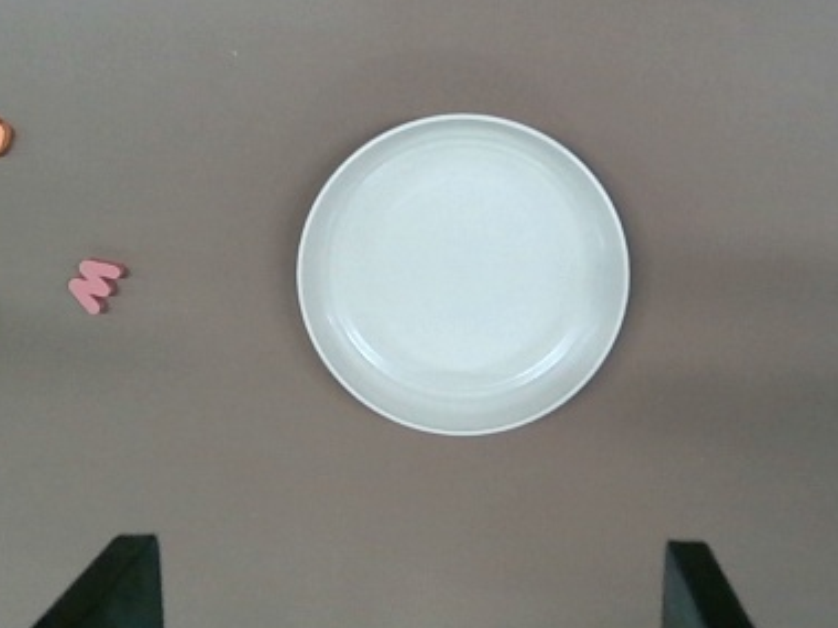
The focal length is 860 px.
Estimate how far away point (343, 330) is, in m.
0.534
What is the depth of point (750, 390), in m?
0.553
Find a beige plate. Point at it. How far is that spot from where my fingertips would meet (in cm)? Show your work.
Where the fingertips would meet: at (420, 560), depth ≈ 16.4 cm
Beige plate: at (465, 273), depth ≈ 53.2 cm
Ahead = object depth - fingertip depth = 53.2 - 16.4 = 36.8 cm
Right of the fingertips ≈ 0.4 cm
Down from the fingertips ≈ -4.5 cm
Straight-line distance = √(ahead² + right² + down²) = √(36.8² + 0.4² + (-4.5)²) = 37.1 cm
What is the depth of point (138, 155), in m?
0.522
